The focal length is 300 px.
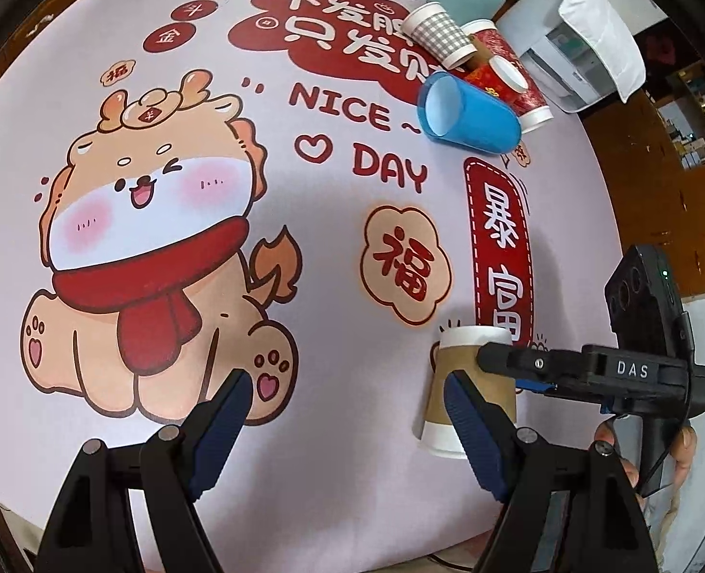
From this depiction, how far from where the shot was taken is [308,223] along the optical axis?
19.9cm

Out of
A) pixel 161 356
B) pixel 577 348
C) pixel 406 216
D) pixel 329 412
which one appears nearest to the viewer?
pixel 161 356

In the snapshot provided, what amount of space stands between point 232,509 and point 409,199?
0.269 meters

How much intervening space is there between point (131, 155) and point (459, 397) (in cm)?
25.0

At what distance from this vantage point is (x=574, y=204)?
37.8cm

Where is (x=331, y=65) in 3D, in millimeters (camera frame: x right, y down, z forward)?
(-20, -223, 236)

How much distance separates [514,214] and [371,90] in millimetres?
203

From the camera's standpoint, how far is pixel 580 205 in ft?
1.275

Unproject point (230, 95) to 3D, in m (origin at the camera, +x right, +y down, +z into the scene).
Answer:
(-0.099, -0.159, 0.192)

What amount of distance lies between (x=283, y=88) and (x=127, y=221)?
16.8 centimetres

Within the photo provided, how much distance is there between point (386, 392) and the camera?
0.199 m

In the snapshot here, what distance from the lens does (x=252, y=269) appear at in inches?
7.06

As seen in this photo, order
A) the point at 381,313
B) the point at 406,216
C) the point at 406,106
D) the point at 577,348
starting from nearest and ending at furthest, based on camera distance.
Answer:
the point at 381,313 → the point at 406,216 → the point at 406,106 → the point at 577,348

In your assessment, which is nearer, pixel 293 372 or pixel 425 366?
pixel 293 372

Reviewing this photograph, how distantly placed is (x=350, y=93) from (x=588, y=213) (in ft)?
1.525

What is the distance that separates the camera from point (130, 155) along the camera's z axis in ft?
0.511

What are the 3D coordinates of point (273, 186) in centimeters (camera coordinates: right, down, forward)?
(-5.4, -7.0, 19.4)

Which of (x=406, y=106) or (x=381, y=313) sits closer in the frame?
(x=381, y=313)

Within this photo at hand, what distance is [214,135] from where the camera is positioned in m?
0.182

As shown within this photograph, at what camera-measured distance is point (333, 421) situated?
0.182 metres

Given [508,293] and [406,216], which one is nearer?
[406,216]

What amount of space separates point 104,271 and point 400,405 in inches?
8.92

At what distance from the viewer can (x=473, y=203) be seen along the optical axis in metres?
0.266
